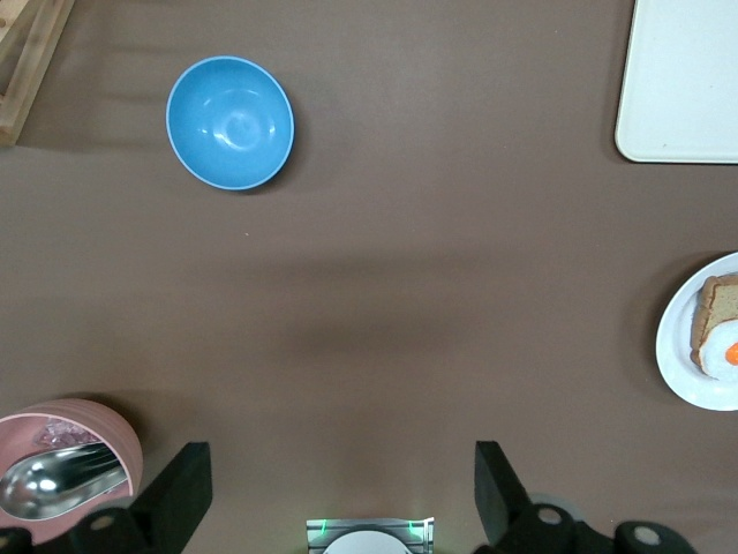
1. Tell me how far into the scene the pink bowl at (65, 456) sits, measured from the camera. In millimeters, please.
About 589 mm.
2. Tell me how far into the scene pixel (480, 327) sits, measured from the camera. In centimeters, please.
Close to 59.1 cm.
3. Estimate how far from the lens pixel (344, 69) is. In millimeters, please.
Around 504 mm.
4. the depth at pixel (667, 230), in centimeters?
That's 56.0 cm.
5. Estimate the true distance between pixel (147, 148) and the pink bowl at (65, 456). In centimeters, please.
They're about 42.0 cm apart.
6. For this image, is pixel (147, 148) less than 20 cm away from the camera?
no
